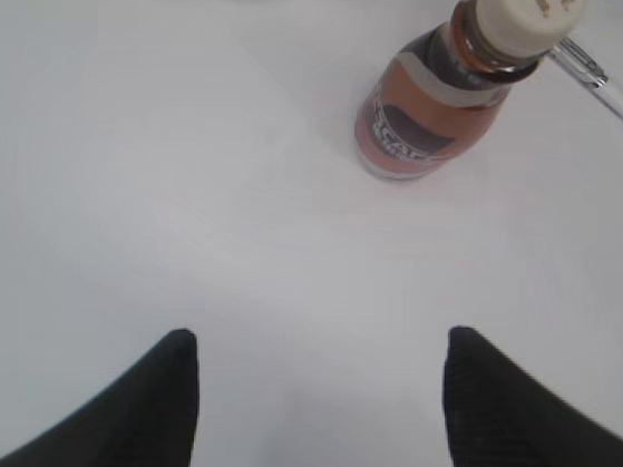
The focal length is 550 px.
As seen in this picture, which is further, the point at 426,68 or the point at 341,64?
the point at 341,64

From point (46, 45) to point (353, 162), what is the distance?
0.602 ft

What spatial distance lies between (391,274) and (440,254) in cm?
3.2

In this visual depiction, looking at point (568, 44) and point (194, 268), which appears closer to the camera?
point (194, 268)

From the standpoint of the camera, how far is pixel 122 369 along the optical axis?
290 millimetres

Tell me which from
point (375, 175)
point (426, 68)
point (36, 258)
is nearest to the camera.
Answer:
point (426, 68)

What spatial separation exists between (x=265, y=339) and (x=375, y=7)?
0.210m

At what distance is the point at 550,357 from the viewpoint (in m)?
0.325

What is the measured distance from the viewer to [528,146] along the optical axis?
13.36 inches

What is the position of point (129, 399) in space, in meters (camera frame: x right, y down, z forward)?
(-0.029, 0.026, 0.088)

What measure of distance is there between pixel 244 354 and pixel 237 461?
0.055 m

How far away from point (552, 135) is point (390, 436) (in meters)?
0.206

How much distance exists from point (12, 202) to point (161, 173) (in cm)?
7.7

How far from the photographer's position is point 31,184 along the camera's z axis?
0.967 feet

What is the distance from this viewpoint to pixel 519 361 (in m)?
0.322

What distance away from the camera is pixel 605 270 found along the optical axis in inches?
13.25

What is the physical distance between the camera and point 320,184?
0.317 meters

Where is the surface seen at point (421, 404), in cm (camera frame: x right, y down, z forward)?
(6.2, 9.6, 31.1)

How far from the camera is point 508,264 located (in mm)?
328

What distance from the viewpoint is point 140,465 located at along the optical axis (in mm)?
85

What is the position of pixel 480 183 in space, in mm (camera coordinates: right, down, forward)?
(103, -30, 332)

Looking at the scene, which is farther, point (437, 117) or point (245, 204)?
point (245, 204)

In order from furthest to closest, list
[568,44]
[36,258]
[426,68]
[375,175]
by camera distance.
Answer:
[568,44]
[375,175]
[36,258]
[426,68]
